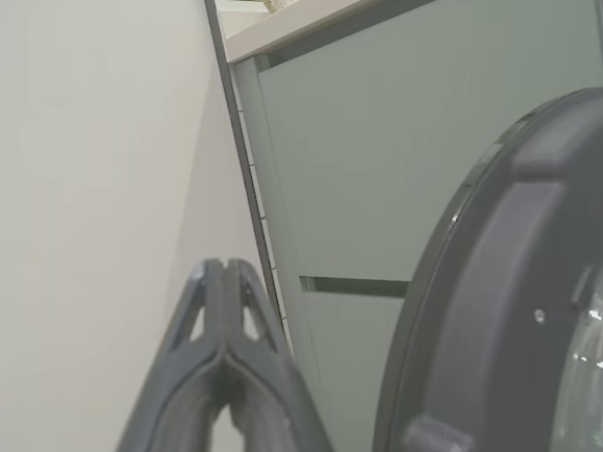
### What's the range from the camera to the spot at pixel [226, 241]?
Approx. 0.965 metres.

### Which is the more distant of the spot at pixel [58, 120] and the spot at pixel [202, 76]?
The spot at pixel [202, 76].

### Of the spot at pixel [354, 303] and the spot at pixel [582, 447], which is a longer way from the camera?
The spot at pixel [354, 303].

